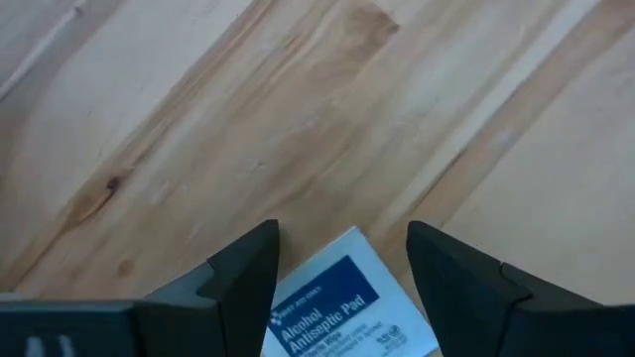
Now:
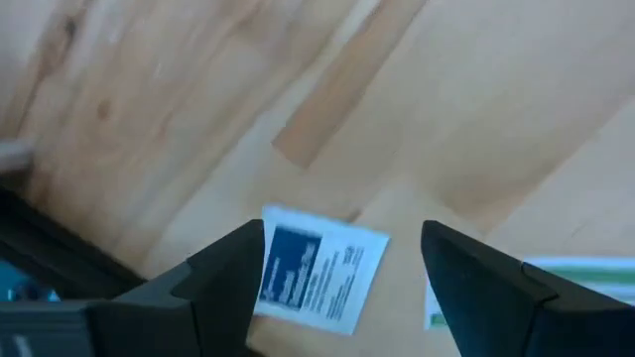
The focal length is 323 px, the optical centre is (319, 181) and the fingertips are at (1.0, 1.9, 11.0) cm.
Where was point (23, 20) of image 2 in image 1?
[66, 174]
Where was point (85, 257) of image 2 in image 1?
out of view
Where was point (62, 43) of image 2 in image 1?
[101, 196]
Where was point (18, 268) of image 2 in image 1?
out of view
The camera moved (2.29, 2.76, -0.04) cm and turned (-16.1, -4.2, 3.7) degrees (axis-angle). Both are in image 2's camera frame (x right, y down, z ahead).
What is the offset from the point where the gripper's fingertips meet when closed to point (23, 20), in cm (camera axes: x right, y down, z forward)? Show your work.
Match in image 1: (66, 174)
Lens distortion: small
Without the rotation = (66, 174) rotated by (16.1, 4.2, -3.7) degrees = (91, 99)
Parallax in y = 99 - 20 = 79 px
Pixels from centre = 99 - 181 = -82 px
Depth = (focal length * move down - pixels from centre * move ahead) / parallax = (323 * 2.76 - (-82) * (-0.04)) / 79 = (891.48 - 3.28) / 79 = 888.2 / 79 = 11.2 cm
Right of the camera ~ -10.4 cm
Down from the camera ~ -5.7 cm
From the fingertips = (right, down, depth) - fingertips = (-10.4, -5.7, 11.2) - (1.0, 1.9, 11.0) = (-11.4, -7.6, 0.2) cm
Between the fingers? no
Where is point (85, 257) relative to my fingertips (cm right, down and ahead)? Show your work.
Match in image 1: out of view, so can't triangulate
Estimated depth ~ 13.0 cm
Right of the camera ~ -9.6 cm
Down from the camera ~ 3.1 cm
From the fingertips = (right, down, depth) - fingertips = (-9.6, 3.1, 13.0) - (1.0, 1.9, 11.0) = (-10.6, 1.2, 2.0) cm
Between the fingers? no
